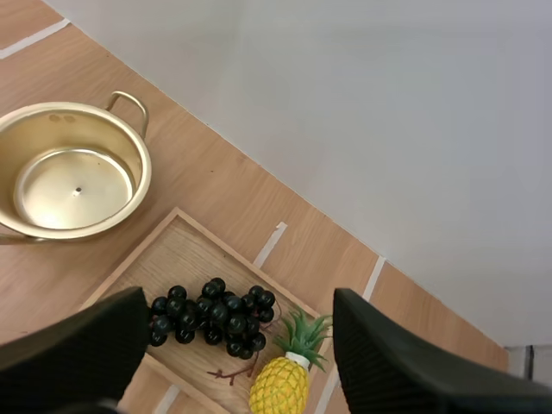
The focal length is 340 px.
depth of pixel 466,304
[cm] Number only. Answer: 51.8
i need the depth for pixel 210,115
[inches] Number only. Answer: 19.6
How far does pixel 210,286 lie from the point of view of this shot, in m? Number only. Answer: 0.379
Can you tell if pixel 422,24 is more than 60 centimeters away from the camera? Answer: no
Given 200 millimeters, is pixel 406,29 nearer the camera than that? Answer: no
